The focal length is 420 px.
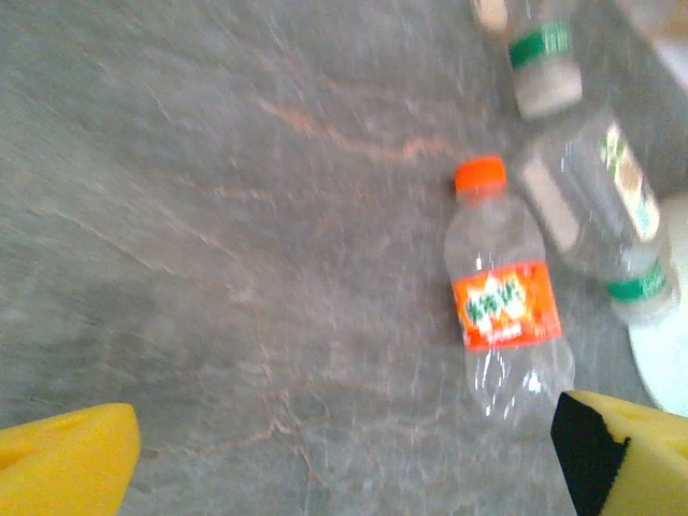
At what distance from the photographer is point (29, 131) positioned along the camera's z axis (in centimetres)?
17.6

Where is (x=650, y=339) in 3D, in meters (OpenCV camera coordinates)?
(0.253, 0.065, 0.339)

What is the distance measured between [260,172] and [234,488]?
15.6cm

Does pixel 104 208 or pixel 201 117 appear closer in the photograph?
pixel 104 208

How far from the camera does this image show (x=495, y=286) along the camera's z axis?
0.752 feet

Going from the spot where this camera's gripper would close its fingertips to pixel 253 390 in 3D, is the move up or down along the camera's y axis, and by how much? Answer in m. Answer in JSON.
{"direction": "down", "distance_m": 0.031}

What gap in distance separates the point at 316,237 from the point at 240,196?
46 mm

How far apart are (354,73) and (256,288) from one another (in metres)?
0.14

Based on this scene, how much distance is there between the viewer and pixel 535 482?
29.2 centimetres

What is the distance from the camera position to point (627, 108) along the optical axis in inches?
15.32

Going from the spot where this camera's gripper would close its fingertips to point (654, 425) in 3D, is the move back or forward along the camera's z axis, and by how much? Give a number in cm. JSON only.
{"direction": "back", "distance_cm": 2.4}

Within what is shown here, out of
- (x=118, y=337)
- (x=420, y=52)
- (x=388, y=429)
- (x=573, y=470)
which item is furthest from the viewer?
(x=420, y=52)

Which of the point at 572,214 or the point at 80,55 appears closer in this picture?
the point at 80,55

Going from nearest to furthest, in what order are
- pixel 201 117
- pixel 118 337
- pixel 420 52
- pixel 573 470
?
pixel 573 470
pixel 118 337
pixel 201 117
pixel 420 52

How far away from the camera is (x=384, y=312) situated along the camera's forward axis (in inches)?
9.75

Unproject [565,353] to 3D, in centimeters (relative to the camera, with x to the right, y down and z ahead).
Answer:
(12.6, 5.2, 23.3)

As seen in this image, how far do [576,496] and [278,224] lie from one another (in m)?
0.17

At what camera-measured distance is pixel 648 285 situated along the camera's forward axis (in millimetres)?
296

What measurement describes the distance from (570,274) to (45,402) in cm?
34.3

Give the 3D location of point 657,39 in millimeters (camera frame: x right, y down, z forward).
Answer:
(317, -218, 417)

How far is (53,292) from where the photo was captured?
175mm

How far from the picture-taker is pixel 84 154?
0.18 meters

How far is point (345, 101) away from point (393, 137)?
3.7 centimetres

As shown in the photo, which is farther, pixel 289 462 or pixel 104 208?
pixel 289 462

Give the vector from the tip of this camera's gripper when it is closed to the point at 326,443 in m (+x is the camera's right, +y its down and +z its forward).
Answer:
(-0.008, 0.063, 0.130)

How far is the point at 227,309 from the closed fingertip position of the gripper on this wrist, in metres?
0.13

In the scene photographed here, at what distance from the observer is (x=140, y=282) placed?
19.0 centimetres
